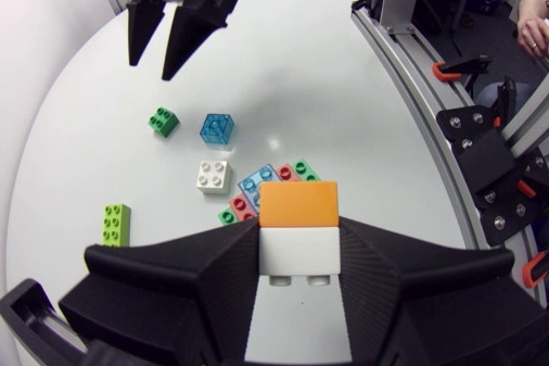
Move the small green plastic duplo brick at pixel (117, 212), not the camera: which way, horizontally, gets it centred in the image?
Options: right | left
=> right
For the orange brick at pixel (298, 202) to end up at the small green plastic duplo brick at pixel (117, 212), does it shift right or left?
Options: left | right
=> left
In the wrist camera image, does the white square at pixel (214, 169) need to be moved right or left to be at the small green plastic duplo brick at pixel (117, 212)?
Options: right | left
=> left
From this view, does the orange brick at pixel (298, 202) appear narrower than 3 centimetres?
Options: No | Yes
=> Yes
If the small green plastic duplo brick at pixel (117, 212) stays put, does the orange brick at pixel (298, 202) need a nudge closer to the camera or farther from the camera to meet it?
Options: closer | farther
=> farther
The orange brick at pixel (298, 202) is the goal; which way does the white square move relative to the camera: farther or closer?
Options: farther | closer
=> closer
